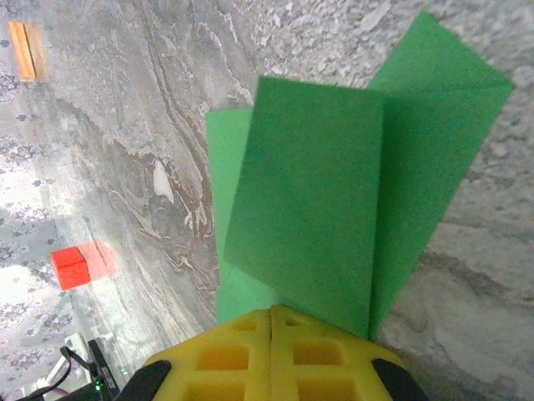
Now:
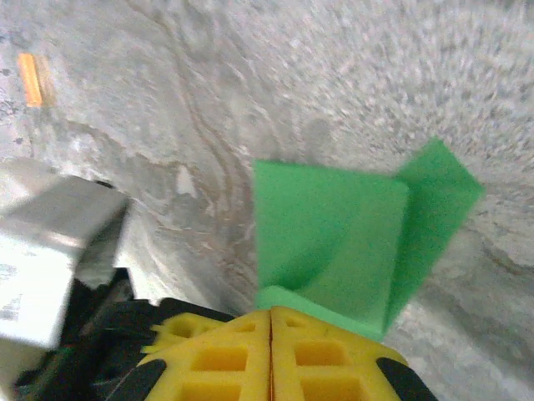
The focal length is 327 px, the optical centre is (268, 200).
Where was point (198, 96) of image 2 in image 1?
[169, 70]
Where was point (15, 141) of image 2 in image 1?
[18, 118]
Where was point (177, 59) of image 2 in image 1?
[144, 20]
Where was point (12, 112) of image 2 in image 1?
[14, 87]
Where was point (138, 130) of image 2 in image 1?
[114, 113]
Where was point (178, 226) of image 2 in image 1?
[158, 233]
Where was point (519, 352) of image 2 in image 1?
out of view
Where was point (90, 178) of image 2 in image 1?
[79, 163]
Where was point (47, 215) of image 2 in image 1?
out of view
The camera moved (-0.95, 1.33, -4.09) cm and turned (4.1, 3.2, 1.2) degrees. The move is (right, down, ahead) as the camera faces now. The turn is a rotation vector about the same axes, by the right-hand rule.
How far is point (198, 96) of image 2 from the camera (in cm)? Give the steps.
In image 1: (169, 70)
Lens distortion: small
With the camera's turn undone = (169, 70) rotated by (-4.1, -3.2, -1.2) degrees = (149, 97)
Parallax in x = 149 - 198 = -49 px
Pixels from centre = 149 - 268 = -119 px
Depth = (focal length · move right - pixels from centre · move ahead) / parallax = (327 · (-0.95) - (-119) · (-4.09)) / (-49) = (-310.65 - 486.71) / (-49) = -797.36 / (-49) = 16.3 cm
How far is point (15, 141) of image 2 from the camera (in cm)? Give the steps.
In image 1: (18, 118)
Lens distortion: small
With the camera's turn undone = (18, 118) rotated by (-4.1, -3.2, -1.2) degrees = (-10, 145)
Parallax in x = -10 - 15 = -25 px
Pixels from centre = -10 - 268 = -278 px
Depth = (focal length · move right - pixels from centre · move ahead) / parallax = (327 · (-0.95) - (-278) · (-4.09)) / (-25) = (-310.65 - 1137.02) / (-25) = -1447.67 / (-25) = 57.9 cm
